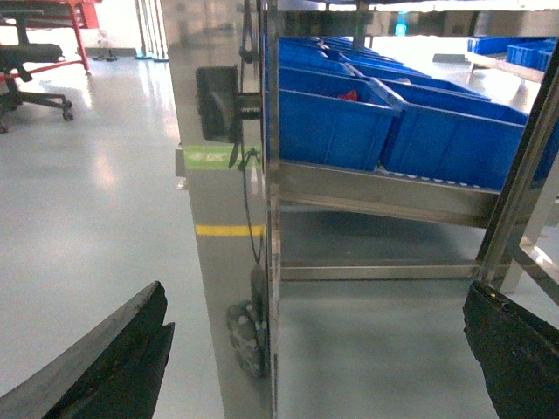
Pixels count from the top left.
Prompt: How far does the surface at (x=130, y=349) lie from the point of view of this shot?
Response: approximately 8 cm

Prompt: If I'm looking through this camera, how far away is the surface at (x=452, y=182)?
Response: approximately 90 cm

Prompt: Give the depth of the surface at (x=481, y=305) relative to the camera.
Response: approximately 9 cm

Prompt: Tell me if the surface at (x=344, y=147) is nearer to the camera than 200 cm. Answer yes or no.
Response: yes

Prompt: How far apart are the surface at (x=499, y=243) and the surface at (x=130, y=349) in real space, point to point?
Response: approximately 95 cm

